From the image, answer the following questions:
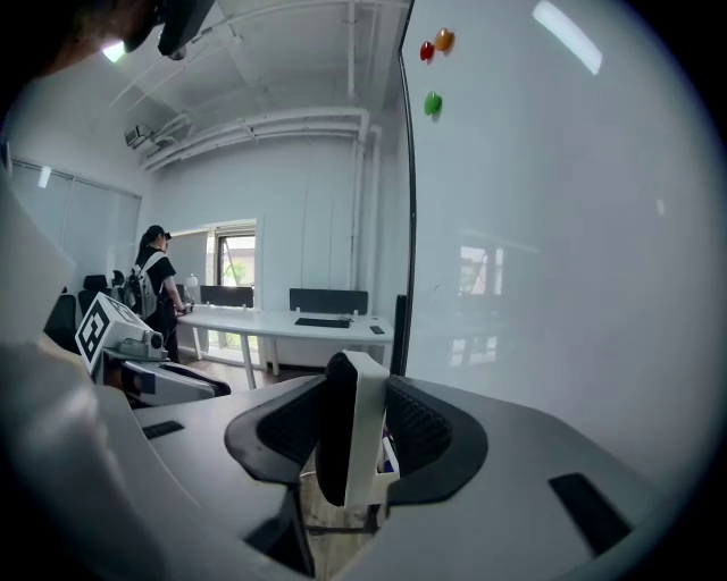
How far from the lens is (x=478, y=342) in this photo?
3.78 inches

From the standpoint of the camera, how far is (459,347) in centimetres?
11.6

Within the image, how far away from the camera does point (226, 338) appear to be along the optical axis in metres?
2.055

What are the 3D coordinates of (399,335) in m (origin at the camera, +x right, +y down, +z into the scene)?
(0.059, 0.069, 0.258)

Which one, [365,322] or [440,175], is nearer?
[440,175]

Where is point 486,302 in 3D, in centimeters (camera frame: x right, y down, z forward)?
(7.7, 0.7, 9.1)

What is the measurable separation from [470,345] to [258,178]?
2.421 meters

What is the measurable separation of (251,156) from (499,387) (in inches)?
106.90

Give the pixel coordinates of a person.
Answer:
[158,268]

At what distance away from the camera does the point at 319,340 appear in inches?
45.57

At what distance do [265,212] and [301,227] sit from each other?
481 mm

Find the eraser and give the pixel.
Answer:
[345, 437]

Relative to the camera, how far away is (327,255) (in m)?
1.763

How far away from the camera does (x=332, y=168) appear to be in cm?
167.1

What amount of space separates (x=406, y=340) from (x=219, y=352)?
269.3 cm

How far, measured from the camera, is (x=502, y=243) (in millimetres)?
77

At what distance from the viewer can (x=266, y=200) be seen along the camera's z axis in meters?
1.669

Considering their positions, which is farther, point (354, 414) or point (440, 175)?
point (440, 175)

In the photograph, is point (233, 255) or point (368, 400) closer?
point (368, 400)
